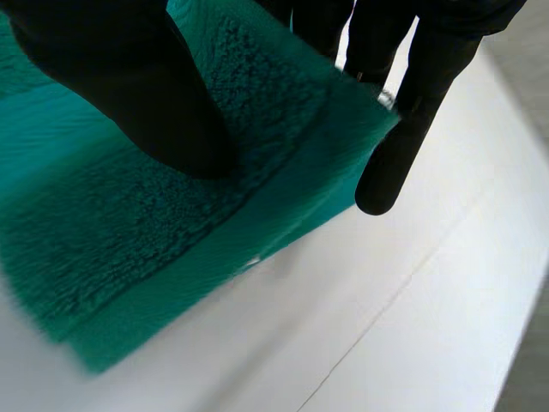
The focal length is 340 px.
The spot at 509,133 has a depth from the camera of 490 millimeters.
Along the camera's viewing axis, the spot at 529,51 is 494 millimeters out.
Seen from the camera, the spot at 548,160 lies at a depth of 528 millimeters.
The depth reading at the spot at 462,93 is 461 millimeters.
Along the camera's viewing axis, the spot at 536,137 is 528 millimeters out.
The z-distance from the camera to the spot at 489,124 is 468 millimeters.
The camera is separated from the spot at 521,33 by 491 millimeters.
